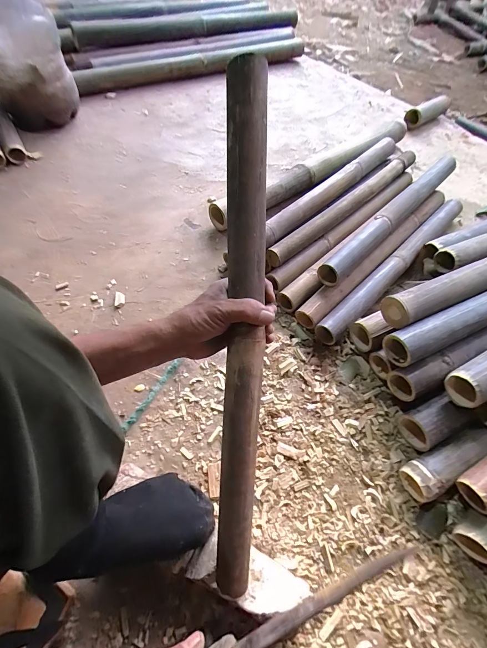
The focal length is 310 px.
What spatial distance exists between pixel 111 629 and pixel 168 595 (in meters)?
0.084

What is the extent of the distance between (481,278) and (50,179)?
3.679ft

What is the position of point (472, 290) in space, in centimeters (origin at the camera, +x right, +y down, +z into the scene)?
(45.4, -6.6, 61.6)

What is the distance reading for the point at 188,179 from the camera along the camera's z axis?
0.985 meters

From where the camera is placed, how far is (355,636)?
17.39 inches

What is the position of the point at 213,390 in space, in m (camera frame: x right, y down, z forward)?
(-0.061, 0.134, 0.623)

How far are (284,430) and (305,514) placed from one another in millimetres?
139

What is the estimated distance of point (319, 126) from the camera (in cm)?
117.7

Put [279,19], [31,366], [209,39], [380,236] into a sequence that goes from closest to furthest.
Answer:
1. [31,366]
2. [380,236]
3. [209,39]
4. [279,19]

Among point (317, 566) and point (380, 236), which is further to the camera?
point (380, 236)

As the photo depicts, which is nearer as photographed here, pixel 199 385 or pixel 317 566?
pixel 317 566

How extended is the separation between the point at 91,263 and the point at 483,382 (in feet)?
2.777

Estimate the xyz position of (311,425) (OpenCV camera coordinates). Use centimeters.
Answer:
(13.0, 19.5, 59.7)

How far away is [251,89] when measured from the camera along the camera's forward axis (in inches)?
13.57

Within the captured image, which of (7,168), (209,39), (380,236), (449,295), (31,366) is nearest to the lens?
(31,366)

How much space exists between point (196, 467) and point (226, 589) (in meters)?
0.184

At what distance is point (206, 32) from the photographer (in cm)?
133.4

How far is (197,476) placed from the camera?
0.544 meters

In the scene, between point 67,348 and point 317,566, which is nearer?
point 67,348

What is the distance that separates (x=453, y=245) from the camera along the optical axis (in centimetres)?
73.3

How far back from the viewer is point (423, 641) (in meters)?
0.441

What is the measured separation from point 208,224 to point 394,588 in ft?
2.771

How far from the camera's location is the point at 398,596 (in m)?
0.466
